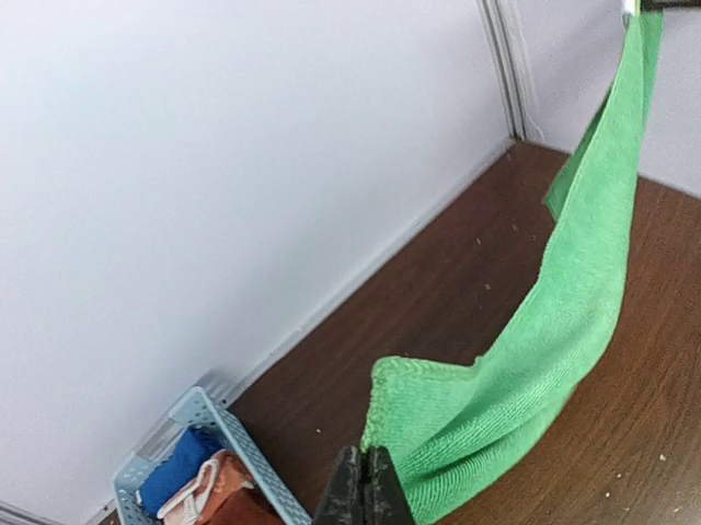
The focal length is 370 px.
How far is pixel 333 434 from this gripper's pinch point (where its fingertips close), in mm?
346

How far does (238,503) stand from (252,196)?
14.01 inches

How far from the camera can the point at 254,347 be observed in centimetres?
52.1

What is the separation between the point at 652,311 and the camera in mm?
337

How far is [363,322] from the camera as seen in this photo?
50.6 cm

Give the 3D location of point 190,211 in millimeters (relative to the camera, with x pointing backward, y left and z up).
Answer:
(-393, 197, 72)

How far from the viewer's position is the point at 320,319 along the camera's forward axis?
1.779 ft

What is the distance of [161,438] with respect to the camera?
1.343 feet

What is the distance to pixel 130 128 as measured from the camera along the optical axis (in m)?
0.317

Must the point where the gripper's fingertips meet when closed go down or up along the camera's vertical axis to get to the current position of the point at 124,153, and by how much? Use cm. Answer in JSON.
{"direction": "up", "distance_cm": 18.0}

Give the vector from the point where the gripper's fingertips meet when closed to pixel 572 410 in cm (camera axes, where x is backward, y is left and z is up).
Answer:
(-22.3, -21.6, -8.7)

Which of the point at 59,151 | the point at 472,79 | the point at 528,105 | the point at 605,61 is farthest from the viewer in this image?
the point at 528,105

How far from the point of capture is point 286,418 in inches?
17.70

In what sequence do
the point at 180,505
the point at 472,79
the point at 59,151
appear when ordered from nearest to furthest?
1. the point at 59,151
2. the point at 180,505
3. the point at 472,79

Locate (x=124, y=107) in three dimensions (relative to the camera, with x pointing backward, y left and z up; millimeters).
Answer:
(-303, 245, 173)

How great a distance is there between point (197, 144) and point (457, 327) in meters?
0.375

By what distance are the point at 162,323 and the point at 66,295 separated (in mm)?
131

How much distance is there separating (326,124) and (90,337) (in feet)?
1.333

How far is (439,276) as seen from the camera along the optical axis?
0.507 m

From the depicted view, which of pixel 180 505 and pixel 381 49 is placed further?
pixel 381 49

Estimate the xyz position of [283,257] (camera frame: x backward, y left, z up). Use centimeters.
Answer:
(-49.1, 10.4, 2.2)

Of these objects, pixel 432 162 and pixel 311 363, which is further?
pixel 432 162

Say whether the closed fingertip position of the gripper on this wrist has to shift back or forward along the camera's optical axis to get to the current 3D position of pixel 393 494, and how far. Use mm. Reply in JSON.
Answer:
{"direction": "back", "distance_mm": 25}

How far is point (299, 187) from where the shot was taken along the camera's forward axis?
46.4 cm

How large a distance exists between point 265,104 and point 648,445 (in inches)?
21.79

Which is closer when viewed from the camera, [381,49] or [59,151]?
[59,151]

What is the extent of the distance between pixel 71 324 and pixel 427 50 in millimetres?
618
